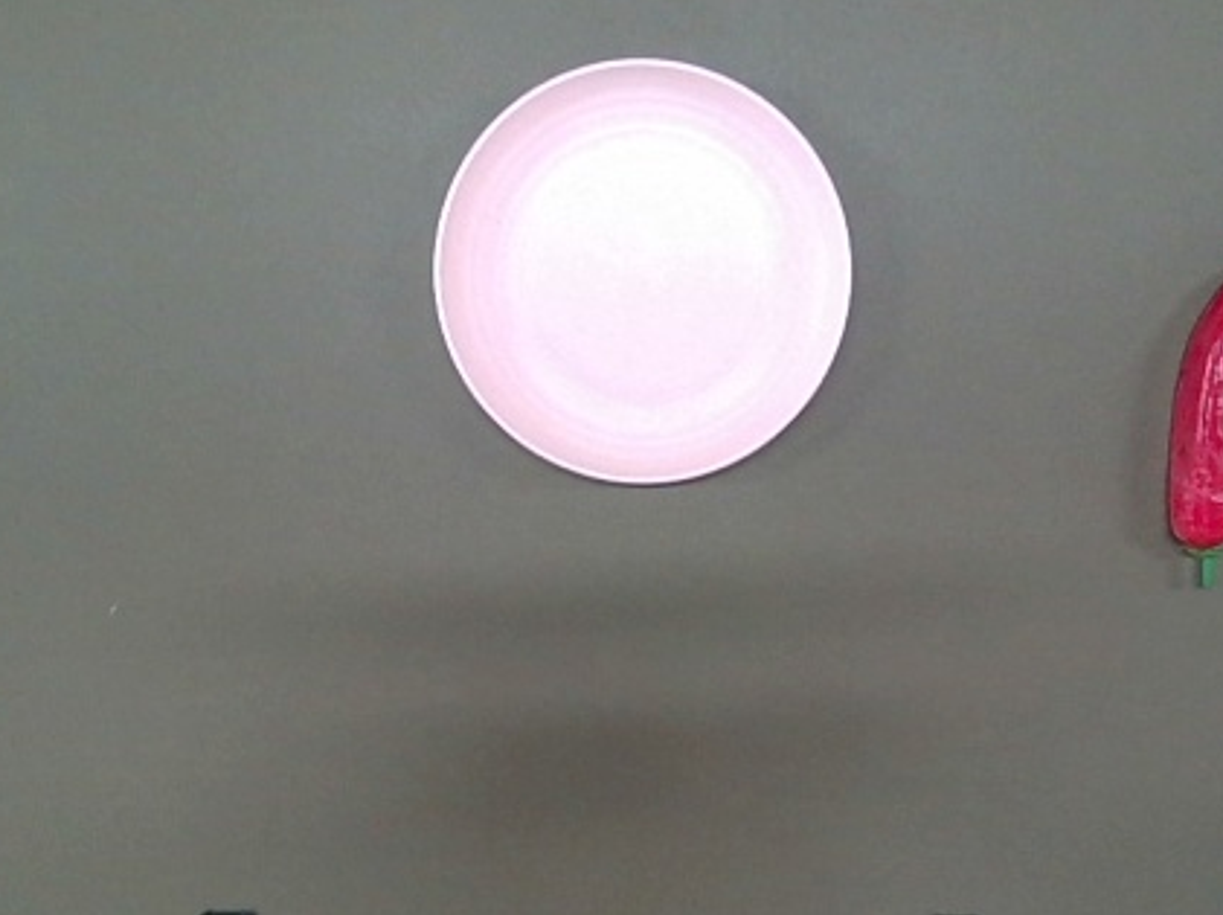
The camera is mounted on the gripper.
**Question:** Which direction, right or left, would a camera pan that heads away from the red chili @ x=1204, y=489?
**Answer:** Left

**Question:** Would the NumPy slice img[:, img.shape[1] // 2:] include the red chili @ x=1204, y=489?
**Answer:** Yes

